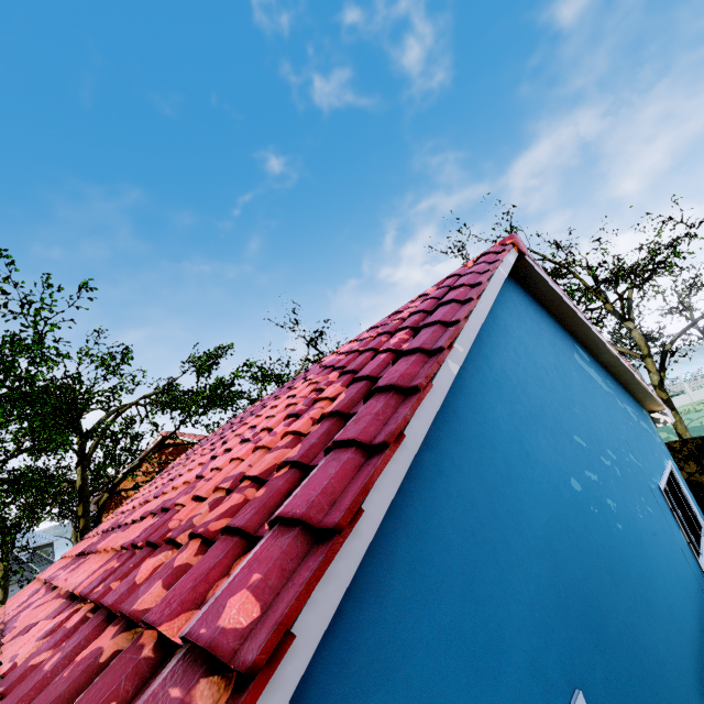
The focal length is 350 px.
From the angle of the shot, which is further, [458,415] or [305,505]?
[458,415]

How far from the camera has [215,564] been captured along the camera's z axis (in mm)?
1659

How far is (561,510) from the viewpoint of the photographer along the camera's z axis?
3287mm

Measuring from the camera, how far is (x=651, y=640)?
3406 millimetres

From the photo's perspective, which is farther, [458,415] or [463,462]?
[458,415]

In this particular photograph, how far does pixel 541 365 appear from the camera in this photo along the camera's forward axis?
15.0 feet

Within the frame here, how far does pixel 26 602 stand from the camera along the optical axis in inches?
199

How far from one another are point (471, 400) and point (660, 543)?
4190mm

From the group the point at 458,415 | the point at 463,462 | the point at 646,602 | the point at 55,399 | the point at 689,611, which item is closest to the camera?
the point at 463,462

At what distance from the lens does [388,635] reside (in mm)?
1652

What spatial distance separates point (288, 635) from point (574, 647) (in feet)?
8.69

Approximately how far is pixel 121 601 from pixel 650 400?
31.6 ft

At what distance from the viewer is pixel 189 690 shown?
101cm

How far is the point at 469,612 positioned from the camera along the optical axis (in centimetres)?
204

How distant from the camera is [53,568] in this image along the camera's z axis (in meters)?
6.84

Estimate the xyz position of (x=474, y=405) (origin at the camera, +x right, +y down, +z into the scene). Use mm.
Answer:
(1058, 460, 3035)

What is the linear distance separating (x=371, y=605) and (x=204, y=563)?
82 cm

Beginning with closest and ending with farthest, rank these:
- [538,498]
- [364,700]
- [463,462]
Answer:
[364,700]
[463,462]
[538,498]

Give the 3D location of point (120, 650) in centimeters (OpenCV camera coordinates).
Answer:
(-112, 144, 170)

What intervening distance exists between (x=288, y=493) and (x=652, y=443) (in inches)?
317

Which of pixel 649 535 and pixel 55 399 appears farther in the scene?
pixel 55 399

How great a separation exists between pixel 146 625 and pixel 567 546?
10.6ft

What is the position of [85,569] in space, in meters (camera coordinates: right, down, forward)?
(-3.11, 2.53, 4.10)
